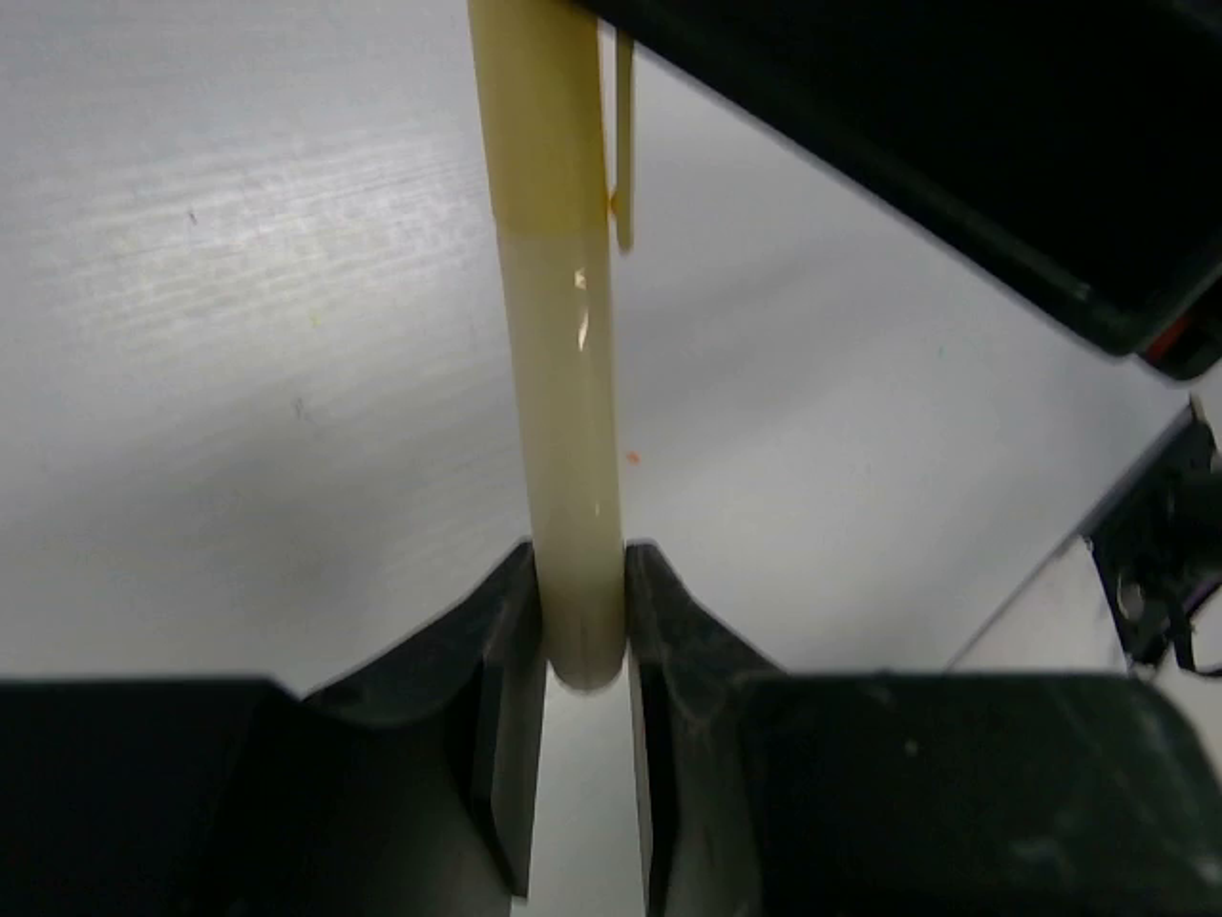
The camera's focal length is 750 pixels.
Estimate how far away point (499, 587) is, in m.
0.11
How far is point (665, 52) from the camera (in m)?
0.07
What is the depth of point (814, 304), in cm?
29.2
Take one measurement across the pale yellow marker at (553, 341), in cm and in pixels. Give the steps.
True span ≈ 1.5 cm
Endpoints: (512, 346), (611, 335)
Span in pixels = √((611 - 512)² + (346 - 335)²) = 100 px
